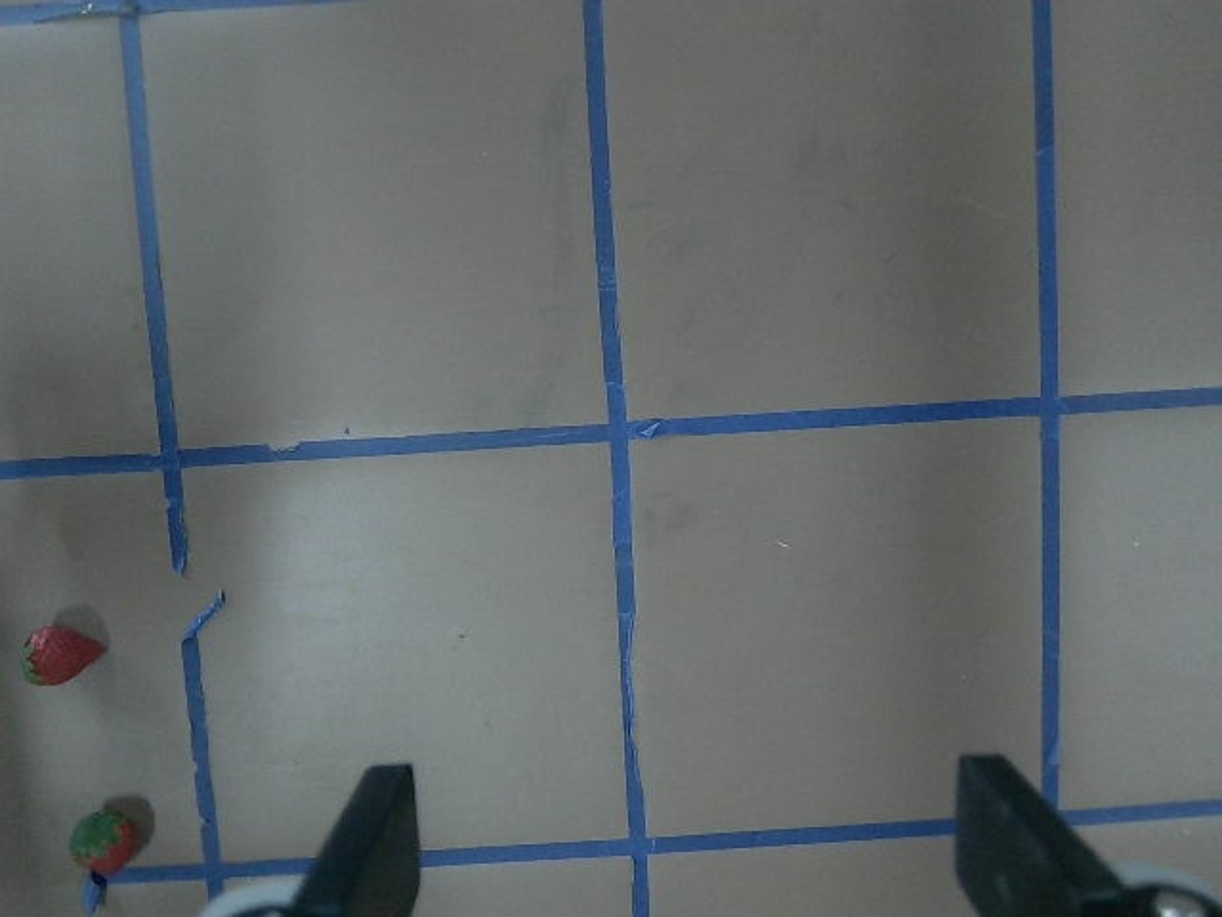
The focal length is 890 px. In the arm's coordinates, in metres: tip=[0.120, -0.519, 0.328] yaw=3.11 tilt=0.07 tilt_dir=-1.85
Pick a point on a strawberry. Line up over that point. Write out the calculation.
Strawberry: pixel (58, 654)
Going straight down, the gripper lands at: (633, 545)
Error right in the picture ≈ -0.306 m
Error up in the picture ≈ -0.048 m
Picture right, in the arm's axes = (cos(yaw), sin(yaw)) = (cos(3.11), sin(3.11)) = (-1.000, 0.032)
Picture up, in the arm's axes = (-sin(yaw), cos(yaw)) = (-0.032, -1.000)
Move = error right × picture right + error up × picture up = -0.306 × (-1.000, 0.032) + (-0.048) × (-0.032, -1.000) = (0.308, 0.038) m
Target = tip + move = (0.120, -0.519) + (0.308, 0.038) = (0.428, -0.481) m
Length of the move = √(0.308² + 0.038²) = 0.310 m
Already lined up (within 0.02 m)? 0.310 ≥ 0.02, so no
